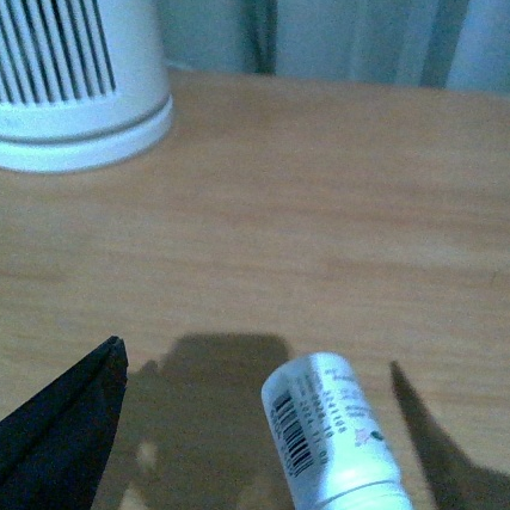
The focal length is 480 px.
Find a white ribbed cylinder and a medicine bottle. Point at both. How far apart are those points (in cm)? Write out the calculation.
White ribbed cylinder: pixel (44, 53), depth ~ 22.4 cm
Medicine bottle: pixel (327, 443), depth ~ 11.7 cm
Gap across the image ~ 18.7 cm
Depth gap = 22.4 - 11.7 = 10.7 cm
Total distance = sqrt(gap across the image**2 + depth gap**2) = sqrt(18.7**2 + 10.7**2) = 21.5 cm
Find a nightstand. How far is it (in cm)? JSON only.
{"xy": [398, 196], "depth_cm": 25.2}
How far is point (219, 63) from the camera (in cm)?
44.3
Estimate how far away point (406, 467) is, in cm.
14.0
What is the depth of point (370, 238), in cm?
22.4
